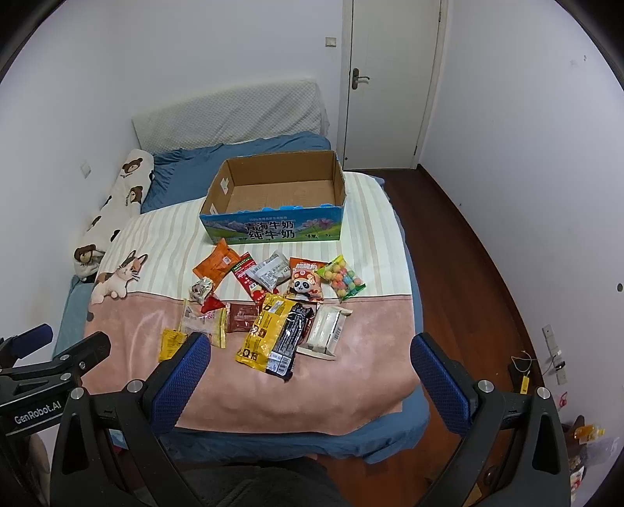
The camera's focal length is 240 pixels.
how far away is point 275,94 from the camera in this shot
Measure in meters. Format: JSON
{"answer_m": 1.52}
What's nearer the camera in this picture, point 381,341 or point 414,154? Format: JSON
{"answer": "point 381,341"}
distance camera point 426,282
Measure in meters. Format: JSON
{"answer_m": 1.51}
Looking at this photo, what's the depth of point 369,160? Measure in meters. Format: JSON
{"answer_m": 2.25}
